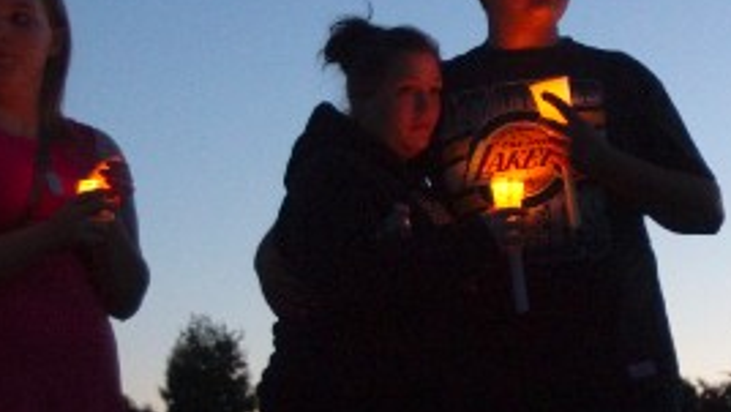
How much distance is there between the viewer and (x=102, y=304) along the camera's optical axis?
3.71 meters

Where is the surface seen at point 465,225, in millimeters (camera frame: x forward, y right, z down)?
(3564, 206, 39)

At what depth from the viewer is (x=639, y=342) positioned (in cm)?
357

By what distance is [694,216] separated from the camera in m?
3.73

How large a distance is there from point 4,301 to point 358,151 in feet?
2.73

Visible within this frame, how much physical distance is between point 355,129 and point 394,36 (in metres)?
0.25

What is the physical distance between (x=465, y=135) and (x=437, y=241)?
40 centimetres

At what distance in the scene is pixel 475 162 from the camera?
12.4 ft

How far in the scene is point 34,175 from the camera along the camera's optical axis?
373cm

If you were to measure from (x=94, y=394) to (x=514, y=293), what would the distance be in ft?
2.92

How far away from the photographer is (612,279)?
3608 mm

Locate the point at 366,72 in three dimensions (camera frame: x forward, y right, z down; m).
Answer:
(3.93, 0.00, -0.30)

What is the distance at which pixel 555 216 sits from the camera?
3672 mm

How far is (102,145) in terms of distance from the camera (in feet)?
12.9

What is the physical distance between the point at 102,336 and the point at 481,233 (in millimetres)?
836

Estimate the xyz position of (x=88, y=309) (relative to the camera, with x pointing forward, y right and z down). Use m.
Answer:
(3.65, -0.58, 0.22)

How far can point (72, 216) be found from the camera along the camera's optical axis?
349 centimetres

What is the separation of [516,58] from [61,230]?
1.16 meters
